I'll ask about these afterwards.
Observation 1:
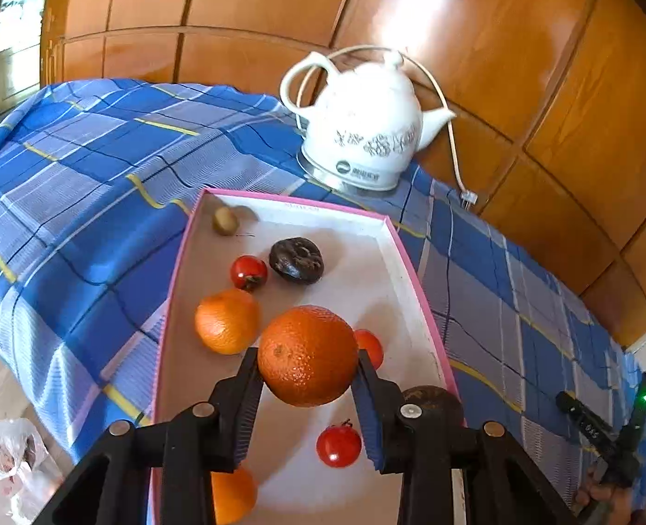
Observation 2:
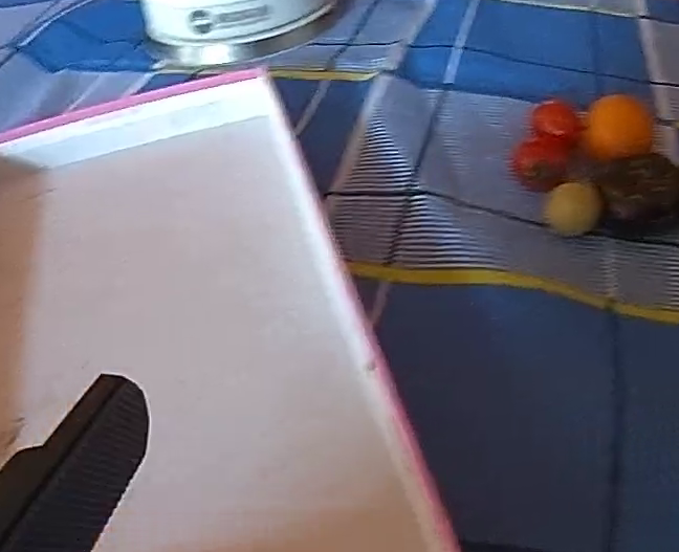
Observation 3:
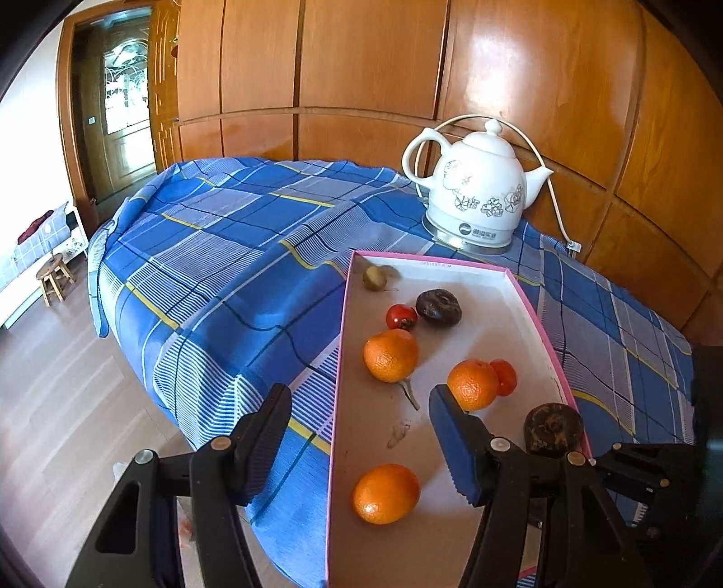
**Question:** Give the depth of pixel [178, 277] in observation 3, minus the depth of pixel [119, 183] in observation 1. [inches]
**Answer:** 2.7in

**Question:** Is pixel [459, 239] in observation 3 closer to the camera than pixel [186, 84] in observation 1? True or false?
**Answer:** true

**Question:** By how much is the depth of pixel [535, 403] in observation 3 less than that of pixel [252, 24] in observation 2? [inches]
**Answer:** 8.3in

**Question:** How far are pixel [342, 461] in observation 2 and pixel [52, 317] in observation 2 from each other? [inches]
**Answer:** 5.7in

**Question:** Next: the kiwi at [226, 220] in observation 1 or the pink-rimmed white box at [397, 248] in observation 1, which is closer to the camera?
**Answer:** the kiwi

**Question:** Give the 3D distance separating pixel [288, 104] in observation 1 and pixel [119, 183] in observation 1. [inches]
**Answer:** 9.2in

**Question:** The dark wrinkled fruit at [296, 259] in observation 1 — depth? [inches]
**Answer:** 8.4in

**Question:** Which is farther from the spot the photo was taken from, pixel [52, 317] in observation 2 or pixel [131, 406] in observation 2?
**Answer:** pixel [52, 317] in observation 2

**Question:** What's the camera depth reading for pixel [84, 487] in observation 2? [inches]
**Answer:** 3.5in

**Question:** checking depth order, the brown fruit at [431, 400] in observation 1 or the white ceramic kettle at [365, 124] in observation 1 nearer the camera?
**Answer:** the brown fruit

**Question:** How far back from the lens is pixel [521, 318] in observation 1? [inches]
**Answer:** 12.7in

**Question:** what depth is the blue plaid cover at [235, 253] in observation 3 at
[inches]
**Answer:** 13.2in

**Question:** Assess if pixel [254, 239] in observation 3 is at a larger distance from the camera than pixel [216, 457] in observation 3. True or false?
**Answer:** true

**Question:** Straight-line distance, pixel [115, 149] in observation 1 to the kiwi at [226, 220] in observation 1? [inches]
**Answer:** 9.8in

